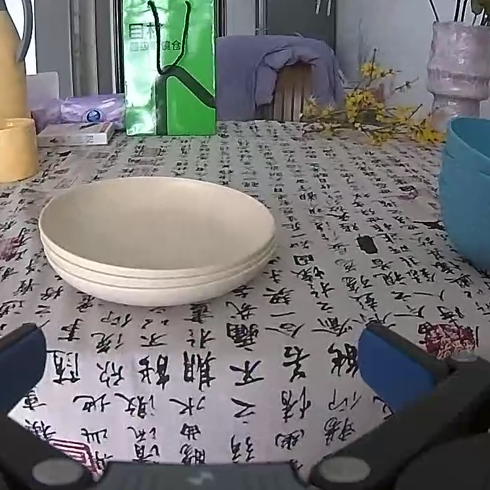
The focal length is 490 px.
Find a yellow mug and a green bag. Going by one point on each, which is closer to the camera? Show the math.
Yellow mug: pixel (3, 149), depth ≈ 63.7 cm
Green bag: pixel (167, 30), depth ≈ 85.9 cm
Depths: 63.7 < 85.9
Answer: yellow mug
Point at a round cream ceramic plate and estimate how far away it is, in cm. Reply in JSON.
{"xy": [167, 229], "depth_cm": 47.5}
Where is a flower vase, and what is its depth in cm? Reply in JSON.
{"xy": [459, 60], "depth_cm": 81.9}
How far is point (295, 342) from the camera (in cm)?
30.9
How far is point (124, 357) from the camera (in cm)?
30.2
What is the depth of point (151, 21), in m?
0.855
